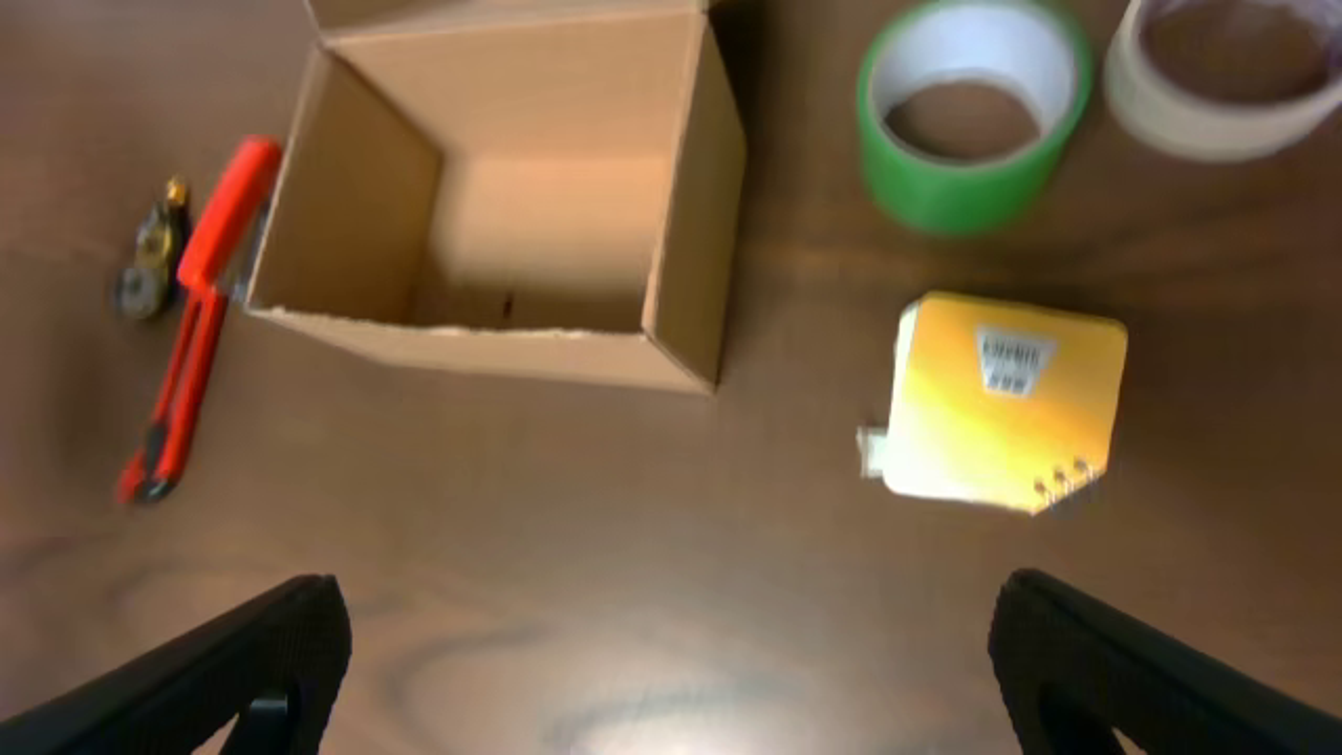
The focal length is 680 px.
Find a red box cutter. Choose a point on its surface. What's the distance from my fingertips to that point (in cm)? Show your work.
Where the fingertips would meet: pixel (663, 624), depth ≈ 9.5 cm
Red box cutter: pixel (240, 196), depth ≈ 40.8 cm
Ahead = object depth - fingertip depth = 40.8 - 9.5 = 31.3 cm
Right of the fingertips ≈ -25.7 cm
Down from the fingertips ≈ -14.3 cm
Straight-line distance = √(ahead² + right² + down²) = √(31.3² + (-25.7)² + (-14.3)²) = 42.9 cm
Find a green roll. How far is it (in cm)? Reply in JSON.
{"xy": [1009, 45], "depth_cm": 29.8}
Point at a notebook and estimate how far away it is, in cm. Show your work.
Position in the image: (1009, 368)
Opposite edges: (975, 502), (1008, 303)
Apparent size = √((1008 - 975)² + (502 - 303)²) = 202 px
Physical size ≈ 8.3 cm
Distance from the camera = focal length × physical size / apparent size = 680 × 8.3 / 202 = 27.9 cm
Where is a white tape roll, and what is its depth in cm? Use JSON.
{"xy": [1200, 128], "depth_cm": 27.8}
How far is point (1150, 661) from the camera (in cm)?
6.6
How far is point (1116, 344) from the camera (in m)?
0.267
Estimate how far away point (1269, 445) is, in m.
0.261
